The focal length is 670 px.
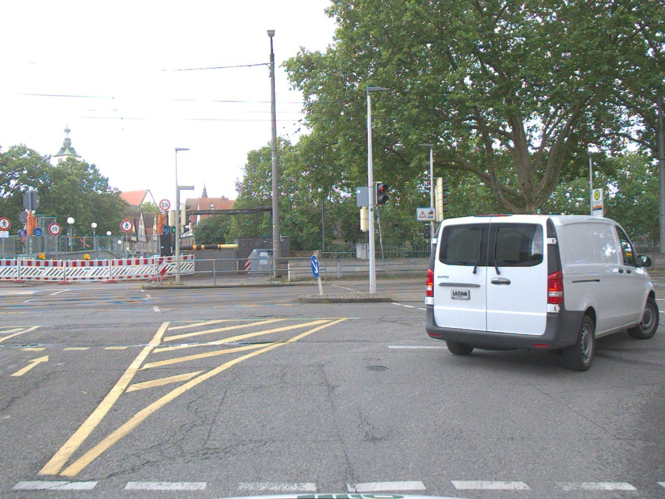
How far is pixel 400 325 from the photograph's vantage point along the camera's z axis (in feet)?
40.9

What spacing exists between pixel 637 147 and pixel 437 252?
40199 millimetres

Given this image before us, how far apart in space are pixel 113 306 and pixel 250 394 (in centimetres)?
1138

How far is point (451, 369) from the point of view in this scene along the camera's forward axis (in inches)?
334

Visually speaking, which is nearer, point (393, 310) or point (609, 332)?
point (609, 332)

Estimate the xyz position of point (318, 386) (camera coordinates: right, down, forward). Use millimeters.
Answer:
(-152, 1460, 7547)

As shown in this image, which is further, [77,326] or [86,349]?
[77,326]

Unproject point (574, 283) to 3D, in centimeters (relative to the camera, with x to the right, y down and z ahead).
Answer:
(287, 39, 807)

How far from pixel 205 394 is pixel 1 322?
904 cm

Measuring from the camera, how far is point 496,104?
3049 cm

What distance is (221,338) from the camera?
10999 mm

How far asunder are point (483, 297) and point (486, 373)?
89 cm

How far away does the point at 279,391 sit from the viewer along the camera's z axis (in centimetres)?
715

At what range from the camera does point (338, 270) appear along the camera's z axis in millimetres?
28150

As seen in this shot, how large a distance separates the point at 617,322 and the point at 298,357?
454 cm

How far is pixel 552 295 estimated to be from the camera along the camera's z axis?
770 cm

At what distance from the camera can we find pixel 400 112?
2851cm

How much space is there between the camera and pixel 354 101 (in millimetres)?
33464

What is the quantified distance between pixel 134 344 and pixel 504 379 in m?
5.84

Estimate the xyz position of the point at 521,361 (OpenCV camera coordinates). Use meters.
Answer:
(2.32, 1.31, 8.30)

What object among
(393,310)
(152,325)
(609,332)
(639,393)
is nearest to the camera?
(639,393)

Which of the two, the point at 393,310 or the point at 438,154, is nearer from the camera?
the point at 393,310

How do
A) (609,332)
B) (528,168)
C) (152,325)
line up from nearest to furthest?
(609,332)
(152,325)
(528,168)
